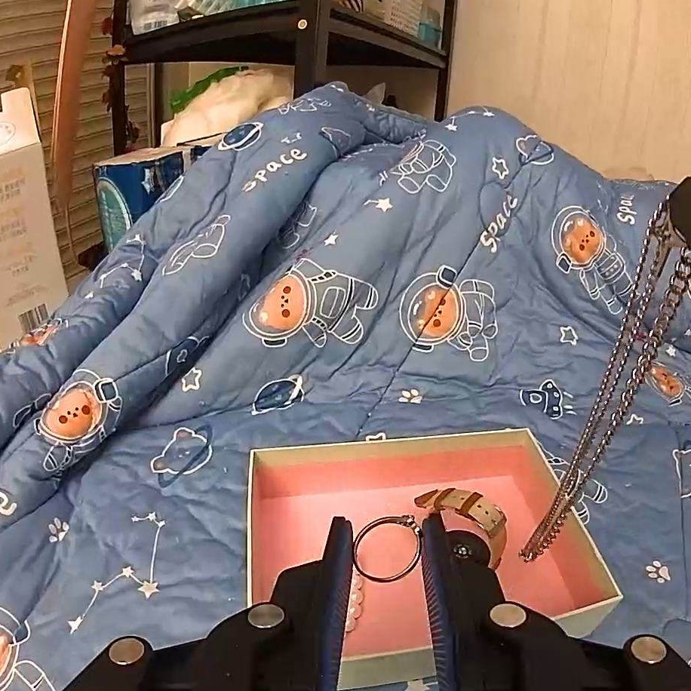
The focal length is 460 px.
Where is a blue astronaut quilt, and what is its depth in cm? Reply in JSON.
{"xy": [354, 270], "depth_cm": 38.4}
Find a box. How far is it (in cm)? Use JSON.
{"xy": [359, 481], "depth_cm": 33.3}
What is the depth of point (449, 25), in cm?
100.7
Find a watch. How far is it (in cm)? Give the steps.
Location: (468, 505)
Opposite edges: (437, 489), (505, 546)
Span in the image = √((505 - 437)² + (546 - 489)²) = 89 px
Actual span ≈ 5.4 cm
Distance = focal length × actual span / span in the image = 460 × 5.4 / 89 = 27.9 cm
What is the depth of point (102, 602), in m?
0.228
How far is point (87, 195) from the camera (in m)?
1.255
